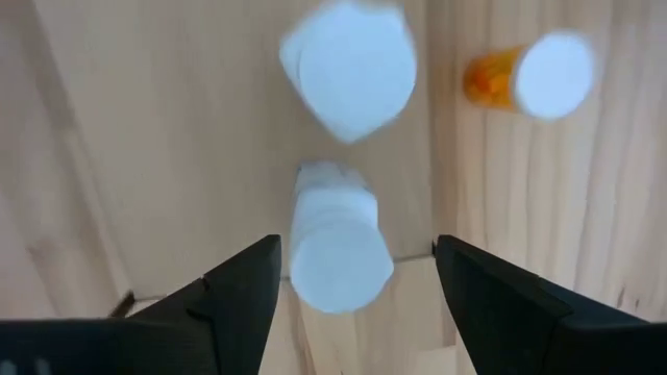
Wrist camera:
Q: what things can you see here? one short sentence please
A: there are two white containers, an orange bottle with a white lid, a pale wooden surface and two black gripper fingers.
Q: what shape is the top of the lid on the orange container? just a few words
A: round, like a disc
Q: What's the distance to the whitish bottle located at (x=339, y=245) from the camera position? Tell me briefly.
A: Roughly 12 cm from the viewpoint.
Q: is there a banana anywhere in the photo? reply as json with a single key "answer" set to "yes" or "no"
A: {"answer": "no"}
